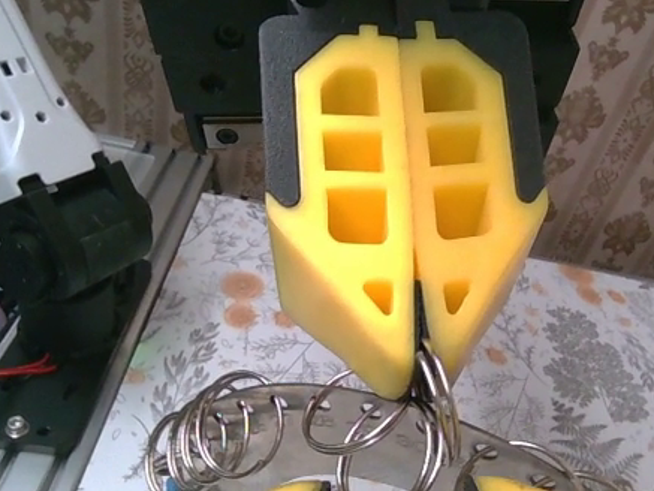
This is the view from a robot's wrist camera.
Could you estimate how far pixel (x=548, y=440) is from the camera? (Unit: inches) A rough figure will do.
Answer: 18 in
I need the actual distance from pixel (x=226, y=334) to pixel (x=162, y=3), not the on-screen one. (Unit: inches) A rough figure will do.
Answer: 16 in
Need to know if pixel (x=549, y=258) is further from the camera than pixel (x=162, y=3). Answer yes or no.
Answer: yes
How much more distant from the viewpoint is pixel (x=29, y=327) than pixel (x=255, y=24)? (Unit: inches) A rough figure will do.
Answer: 11 in
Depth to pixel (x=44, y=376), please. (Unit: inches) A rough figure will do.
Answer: 17 in
